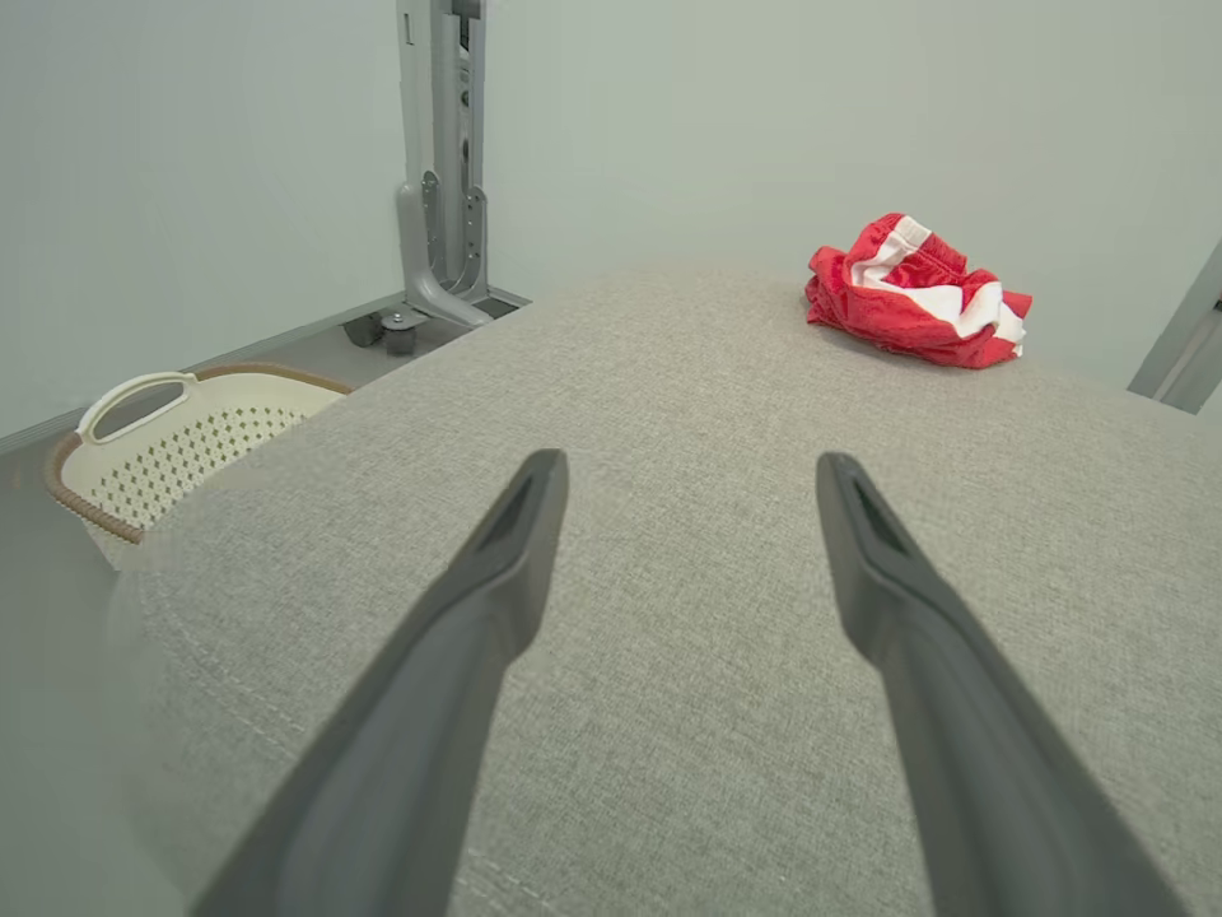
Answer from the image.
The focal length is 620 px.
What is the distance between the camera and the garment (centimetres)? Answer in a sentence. In this image, the depth of the garment is roughly 39.6 centimetres.
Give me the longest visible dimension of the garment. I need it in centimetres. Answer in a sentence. From one end to the other, the garment is roughly 16.3 centimetres.
